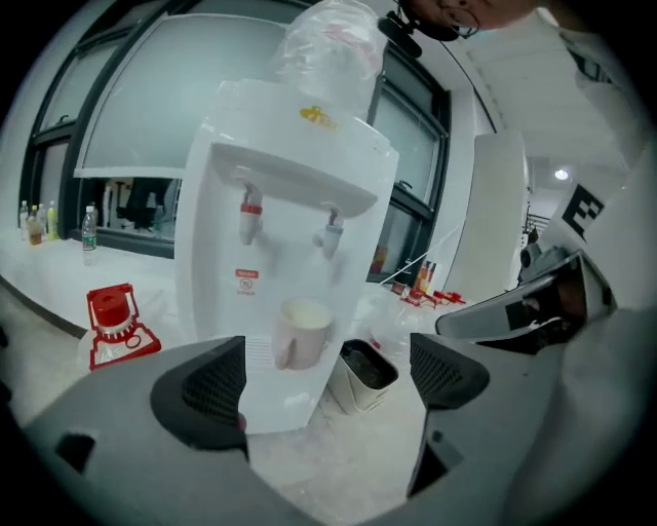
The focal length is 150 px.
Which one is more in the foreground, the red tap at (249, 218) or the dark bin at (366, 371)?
red tap
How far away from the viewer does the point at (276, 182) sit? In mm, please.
189
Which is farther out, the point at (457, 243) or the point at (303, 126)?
point at (457, 243)
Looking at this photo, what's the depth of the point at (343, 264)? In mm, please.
268
